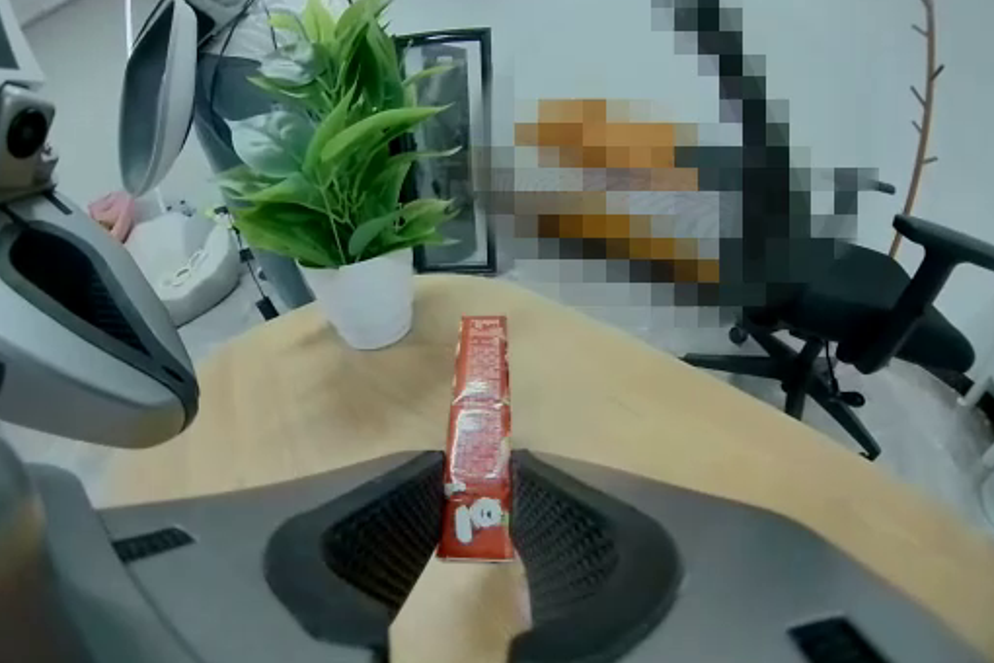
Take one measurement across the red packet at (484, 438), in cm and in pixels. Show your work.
Physical size ≈ 2.5 cm
Endpoints: (447, 438), (509, 438)
Size in pixels = 509 - 447 = 62 px
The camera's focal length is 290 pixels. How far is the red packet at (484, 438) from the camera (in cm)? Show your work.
Depth = focal length * physical size / size in pixels = 290 * 2.5 / 62 = 11.7 cm
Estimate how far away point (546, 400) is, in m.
0.220
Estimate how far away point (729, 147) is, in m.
1.084
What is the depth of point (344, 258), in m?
0.219
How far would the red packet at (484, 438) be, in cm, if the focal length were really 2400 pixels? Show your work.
Depth = focal length * physical size / size in pixels = 2400 * 2.5 / 62 = 96.8 cm
